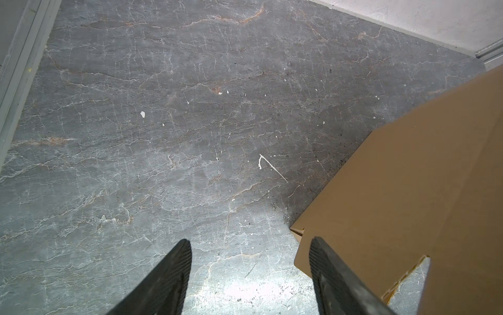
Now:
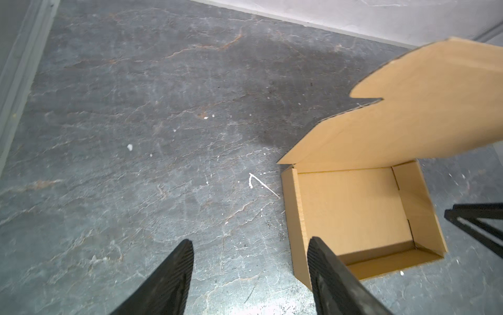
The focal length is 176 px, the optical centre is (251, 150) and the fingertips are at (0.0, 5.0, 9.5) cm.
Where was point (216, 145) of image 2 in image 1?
[228, 122]
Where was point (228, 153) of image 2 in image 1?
[240, 132]
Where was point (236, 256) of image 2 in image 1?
[240, 233]
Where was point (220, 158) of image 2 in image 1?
[232, 136]
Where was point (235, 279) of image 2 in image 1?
[238, 255]
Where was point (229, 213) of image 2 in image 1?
[236, 190]
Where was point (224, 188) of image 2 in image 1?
[234, 166]
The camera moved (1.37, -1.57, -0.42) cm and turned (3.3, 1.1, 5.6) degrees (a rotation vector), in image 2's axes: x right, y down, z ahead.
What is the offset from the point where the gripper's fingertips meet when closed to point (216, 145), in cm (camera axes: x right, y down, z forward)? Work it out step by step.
In image 1: (228, 122)
Lens distortion: small, but non-square pixels can throw off triangulation
Depth ≈ 31.9 cm
Right of the camera = (x − centre x) × depth / focal length = (216 − 251) × 31.9 / 176 = -6.3 cm
Down from the camera = (y − centre y) × depth / focal length = (145 − 150) × 31.9 / 176 = -0.9 cm
From the fingertips = (right, down, depth) − fingertips = (-6.3, -0.9, 31.9) − (0.0, 5.0, 9.5) = (-6.3, -5.9, 22.4) cm
Would the fingertips close on that exact spot? no
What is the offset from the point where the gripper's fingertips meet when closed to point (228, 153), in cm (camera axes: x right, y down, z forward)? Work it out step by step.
In image 1: (240, 132)
Lens distortion: small, but non-square pixels can throw off triangulation
Depth ≈ 32.0 cm
Right of the camera = (x − centre x) × depth / focal length = (228 − 251) × 32.0 / 176 = -4.2 cm
Down from the camera = (y − centre y) × depth / focal length = (153 − 150) × 32.0 / 176 = 0.5 cm
From the fingertips = (right, down, depth) − fingertips = (-4.2, 0.5, 32.0) − (0.0, 5.0, 9.5) = (-4.2, -4.5, 22.5) cm
Would the fingertips close on that exact spot? no
